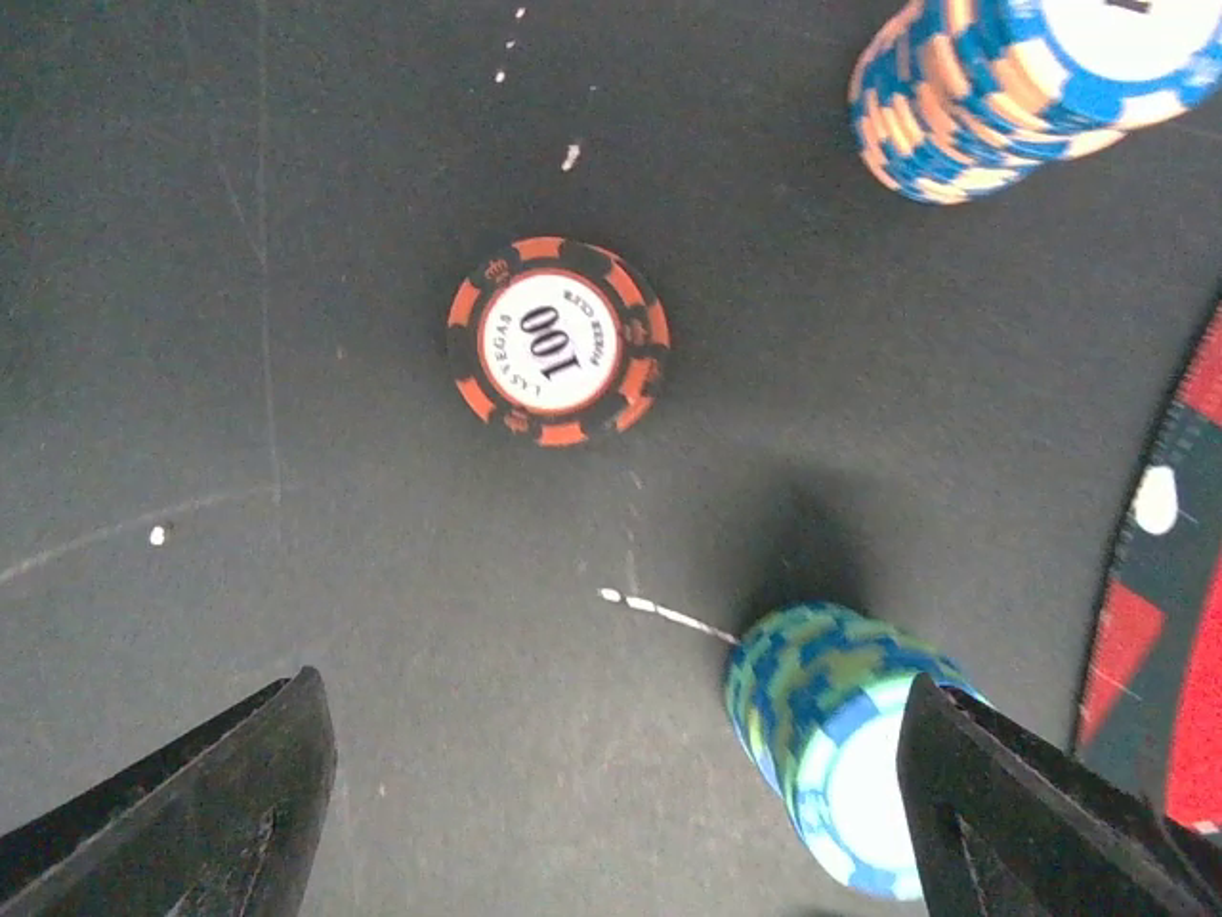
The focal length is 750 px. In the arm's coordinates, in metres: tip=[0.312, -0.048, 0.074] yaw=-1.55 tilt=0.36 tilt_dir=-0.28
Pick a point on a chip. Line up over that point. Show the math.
Chip: at (558, 335)
Spot straight below the gripper: (585, 585)
Error right in the image ≈ -0.006 m
Error up in the image ≈ 0.053 m
Image right, in the arm's axes = (cos(yaw), sin(yaw)) = (cos(-1.55), sin(-1.55)) = (0.021, -1.000)
Image up, in the arm's axes = (-sin(yaw), cos(yaw)) = (1.000, 0.021)
Move = error right × image right + error up × image up = -0.006 × (0.021, -1.000) + 0.053 × (1.000, 0.021) = (0.053, 0.007) m
Target = tip + move = (0.312, -0.048) + (0.053, 0.007) = (0.365, -0.041) m
Length of the move = √(0.053² + 0.007²) = 0.053 m
Lined up before moving (within 0.02 m)? 0.053 ≥ 0.02, so no
